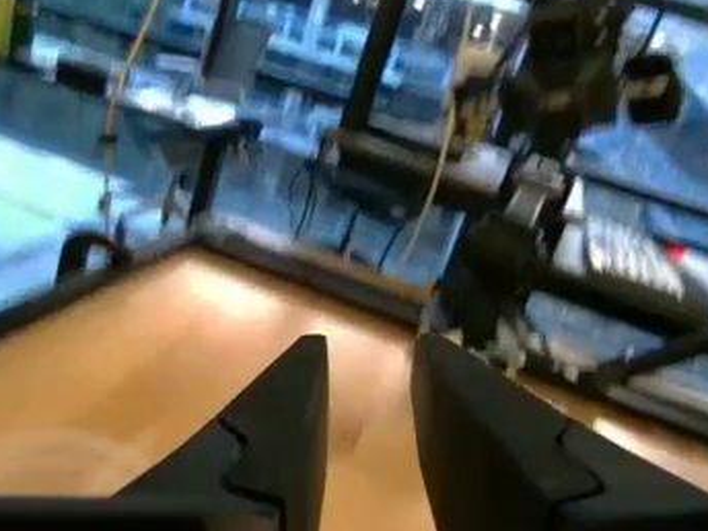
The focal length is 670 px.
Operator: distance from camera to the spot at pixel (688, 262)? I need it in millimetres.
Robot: 1419 mm
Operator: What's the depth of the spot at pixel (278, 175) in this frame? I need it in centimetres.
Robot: 365.0 cm
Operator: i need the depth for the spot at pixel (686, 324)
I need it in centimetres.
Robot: 103.0 cm
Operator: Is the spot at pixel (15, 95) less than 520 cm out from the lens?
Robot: yes
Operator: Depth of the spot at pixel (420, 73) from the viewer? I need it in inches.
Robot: 123.1 in
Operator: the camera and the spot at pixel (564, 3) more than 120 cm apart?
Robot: no
